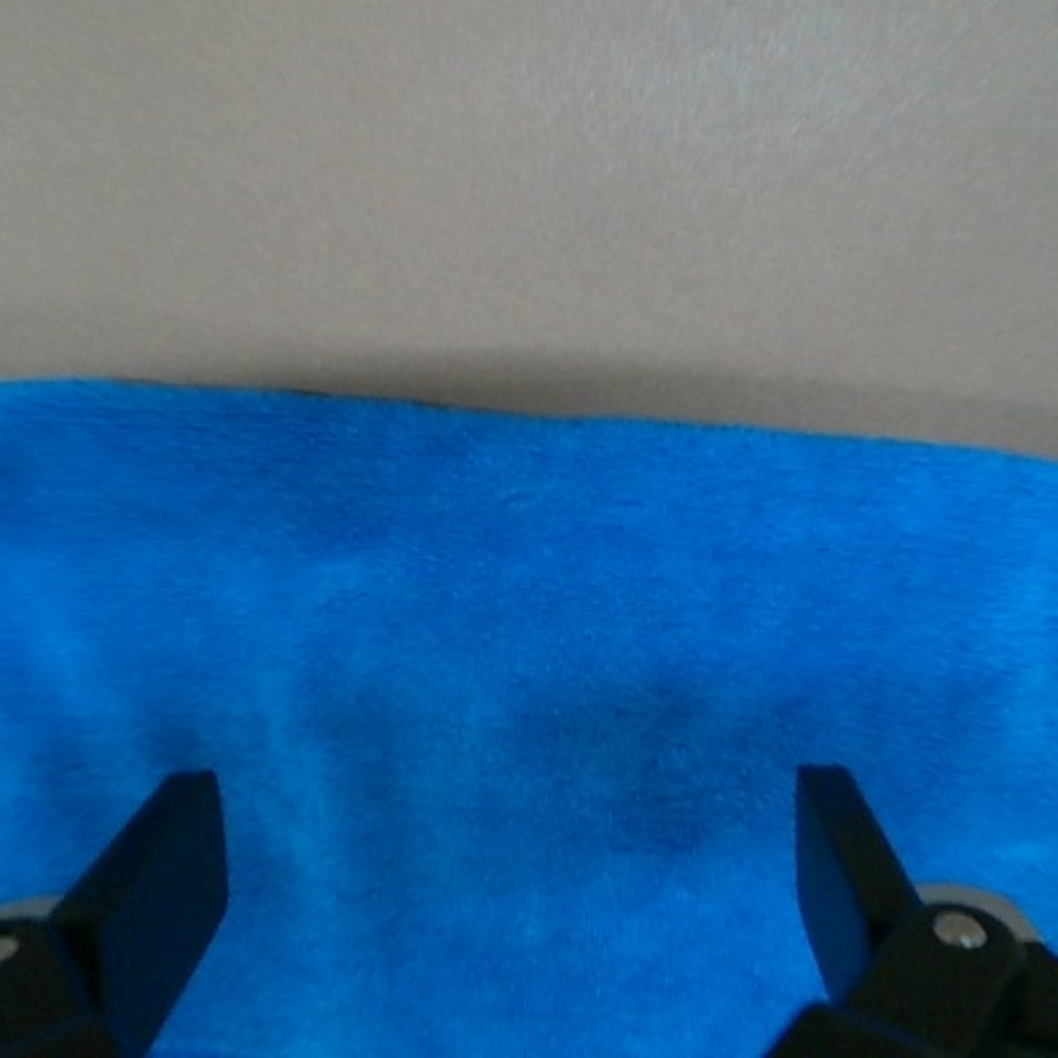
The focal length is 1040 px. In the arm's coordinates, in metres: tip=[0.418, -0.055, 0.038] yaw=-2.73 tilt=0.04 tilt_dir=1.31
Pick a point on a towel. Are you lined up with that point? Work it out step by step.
Towel: at (503, 669)
Going straight down, the gripper lands at: (524, 702)
Error right in the image ≈ -0.004 m
Error up in the image ≈ 0.007 m
Image right, in the arm's axes = (cos(yaw), sin(yaw)) = (cos(-2.73), sin(-2.73)) = (-0.916, -0.400)
Image up, in the arm's axes = (-sin(yaw), cos(yaw)) = (0.400, -0.916)
Move = error right × image right + error up × image up = -0.004 × (-0.916, -0.400) + 0.007 × (0.400, -0.916) = (0.006, -0.005) m
Target = tip + move = (0.418, -0.055) + (0.006, -0.005) = (0.424, -0.060) m
Length of the move = √(0.006² + (-0.005)²) = 0.008 m
Lined up (within 0.02 m)? 0.008 < 0.02, so yes
